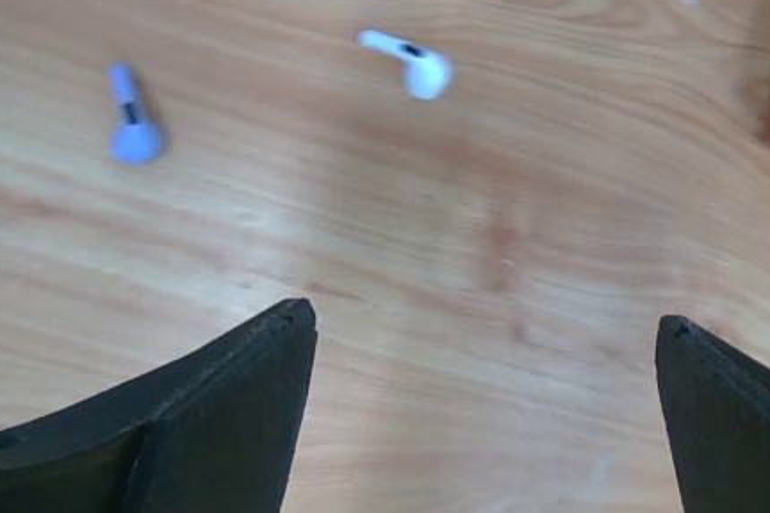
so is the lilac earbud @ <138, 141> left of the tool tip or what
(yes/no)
yes

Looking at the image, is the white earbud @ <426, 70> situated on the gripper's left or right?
It's left for the white earbud @ <426, 70>.

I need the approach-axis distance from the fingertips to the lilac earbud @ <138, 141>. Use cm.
Approximately 8.5 centimeters.

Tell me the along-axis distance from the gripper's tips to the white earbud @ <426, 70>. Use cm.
About 11.3 centimeters.

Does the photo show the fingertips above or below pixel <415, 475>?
The fingertips appear above pixel <415, 475> in the photo.

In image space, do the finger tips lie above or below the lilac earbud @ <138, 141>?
In the image, the finger tips are below the lilac earbud @ <138, 141>.

